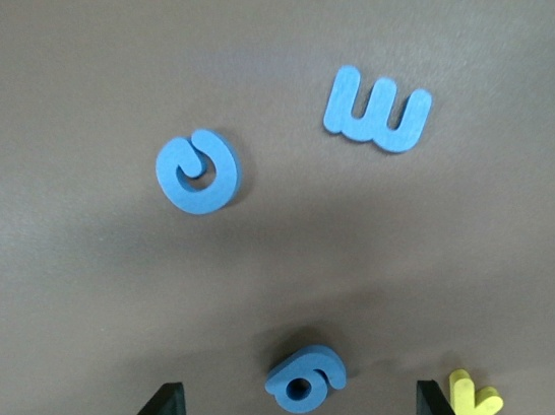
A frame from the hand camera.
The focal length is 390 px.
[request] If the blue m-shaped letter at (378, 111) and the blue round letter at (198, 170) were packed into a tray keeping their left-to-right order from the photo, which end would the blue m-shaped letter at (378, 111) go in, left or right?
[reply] right
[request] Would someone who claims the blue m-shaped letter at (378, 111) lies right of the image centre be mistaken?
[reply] no
